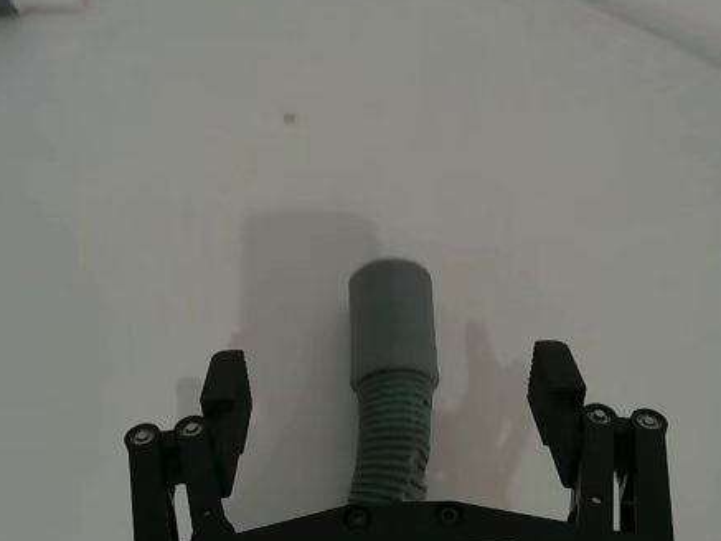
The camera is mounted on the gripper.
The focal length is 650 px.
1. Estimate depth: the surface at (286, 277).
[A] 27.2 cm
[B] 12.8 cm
A
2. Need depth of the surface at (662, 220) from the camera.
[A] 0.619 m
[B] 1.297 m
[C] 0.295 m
C
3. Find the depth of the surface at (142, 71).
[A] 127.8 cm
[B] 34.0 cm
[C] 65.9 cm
B
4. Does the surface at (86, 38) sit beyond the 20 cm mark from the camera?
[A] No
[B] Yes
B
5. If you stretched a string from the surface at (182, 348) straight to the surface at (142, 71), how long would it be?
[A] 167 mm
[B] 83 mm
A
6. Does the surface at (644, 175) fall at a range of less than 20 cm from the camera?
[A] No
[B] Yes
A
